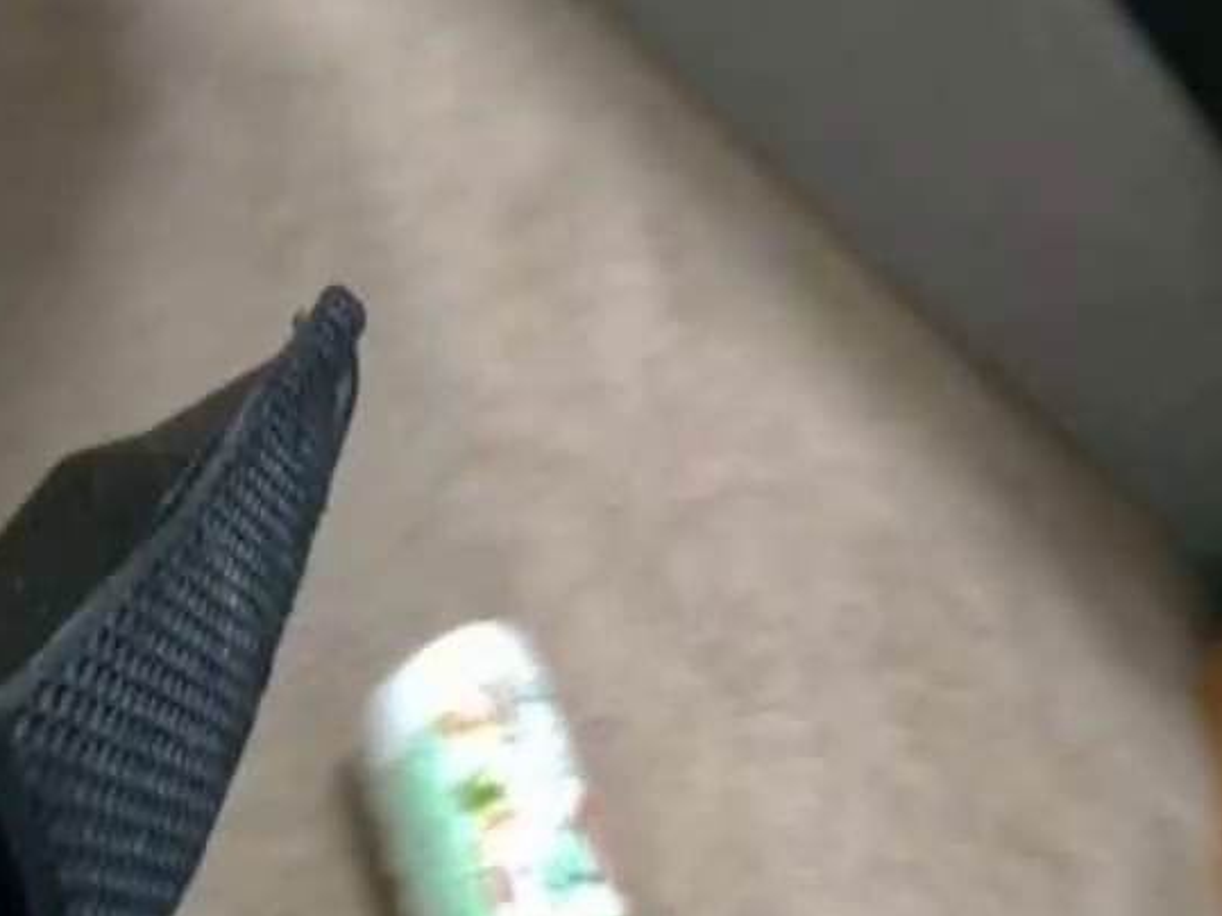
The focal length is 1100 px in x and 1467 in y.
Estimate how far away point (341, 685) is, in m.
0.322
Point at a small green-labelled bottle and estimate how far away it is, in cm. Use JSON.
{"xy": [511, 853], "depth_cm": 28.3}
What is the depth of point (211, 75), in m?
0.388
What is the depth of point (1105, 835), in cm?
55.7
